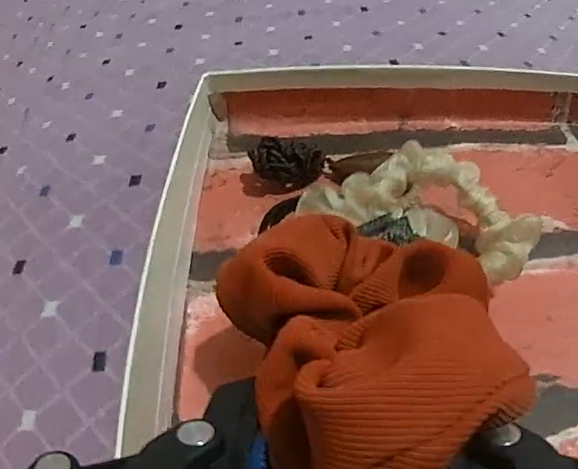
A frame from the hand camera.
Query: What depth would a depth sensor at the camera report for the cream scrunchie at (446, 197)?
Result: 19.6 centimeters
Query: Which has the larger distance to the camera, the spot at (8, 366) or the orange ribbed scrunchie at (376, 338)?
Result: the spot at (8, 366)
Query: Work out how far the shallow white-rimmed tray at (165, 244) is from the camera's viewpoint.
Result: 16.8 centimeters
